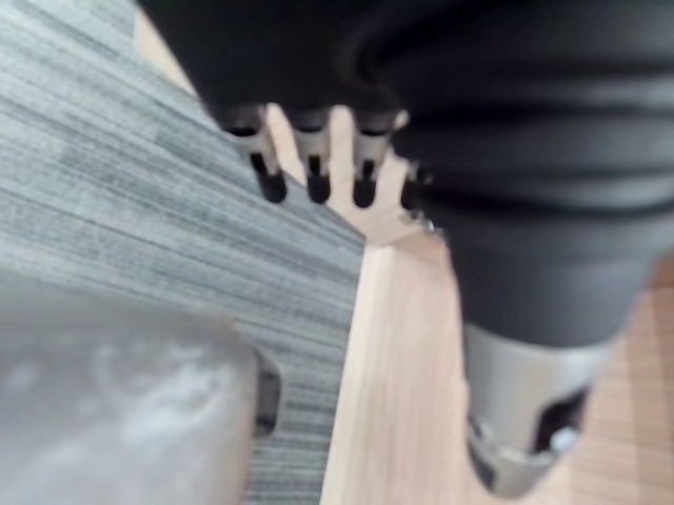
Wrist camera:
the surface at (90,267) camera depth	35.9 centimetres
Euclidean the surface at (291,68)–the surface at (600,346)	6.8 centimetres
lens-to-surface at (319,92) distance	6.9 centimetres
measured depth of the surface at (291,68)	6.3 centimetres
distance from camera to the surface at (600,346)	3.7 centimetres
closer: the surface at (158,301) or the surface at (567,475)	The surface at (158,301)
